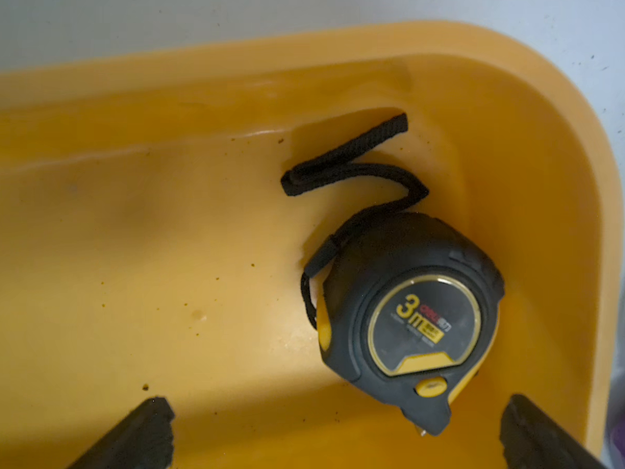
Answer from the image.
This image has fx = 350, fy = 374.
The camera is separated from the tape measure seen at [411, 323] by 4.5 inches.
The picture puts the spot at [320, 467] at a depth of 6.1 inches.
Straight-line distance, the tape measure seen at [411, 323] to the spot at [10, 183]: 5.8 inches.
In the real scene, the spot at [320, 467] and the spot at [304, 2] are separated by 6.8 inches, point to point.
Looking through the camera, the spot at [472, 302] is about 4.5 inches away.
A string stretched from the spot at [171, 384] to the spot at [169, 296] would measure 1.5 inches.
